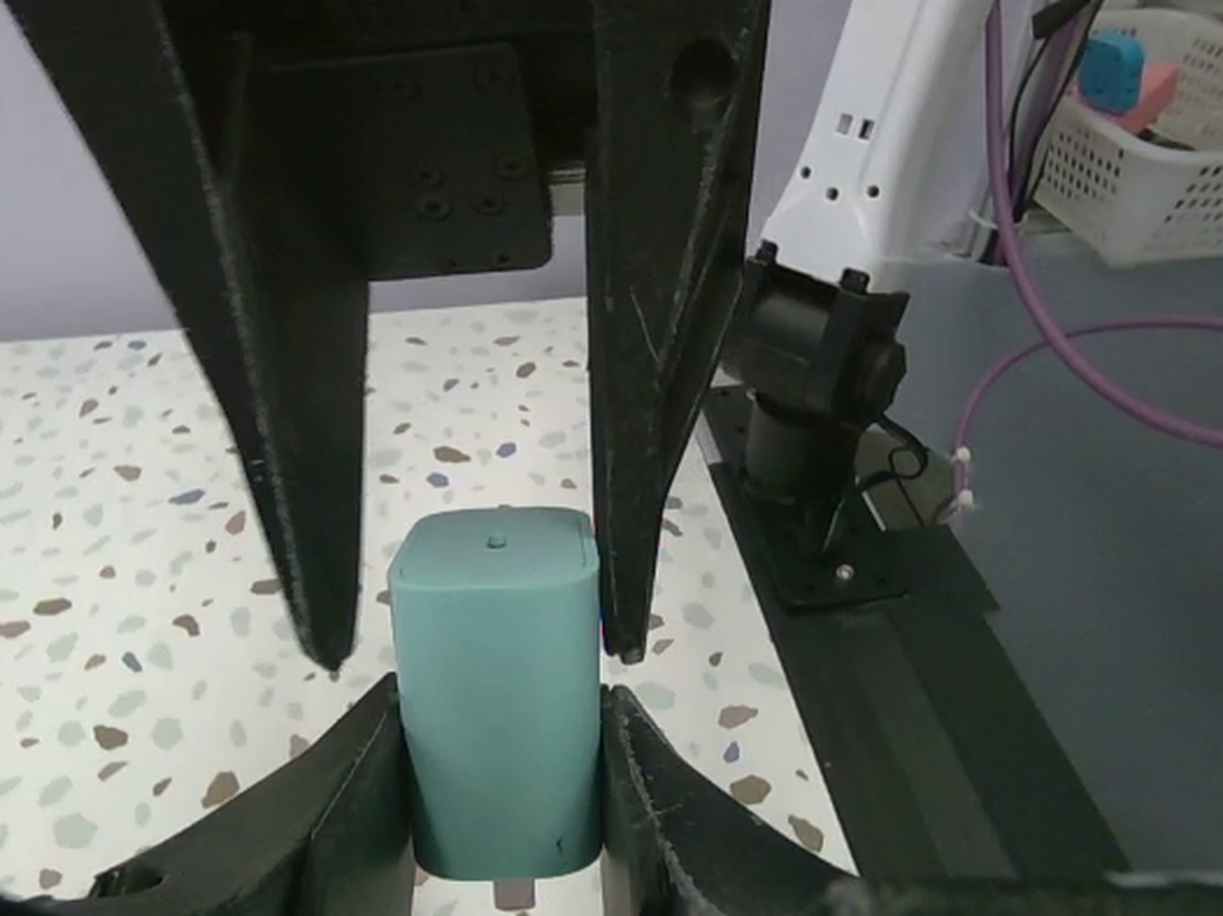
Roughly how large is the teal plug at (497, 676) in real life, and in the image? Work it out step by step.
Actual span ≈ 5.2 cm
Endpoints: (490, 509), (506, 876)
Span in the image = √((506 - 490)² + (876 - 509)²) = 367 px
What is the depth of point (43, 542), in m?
0.537
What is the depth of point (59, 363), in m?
0.676
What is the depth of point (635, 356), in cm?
12.0
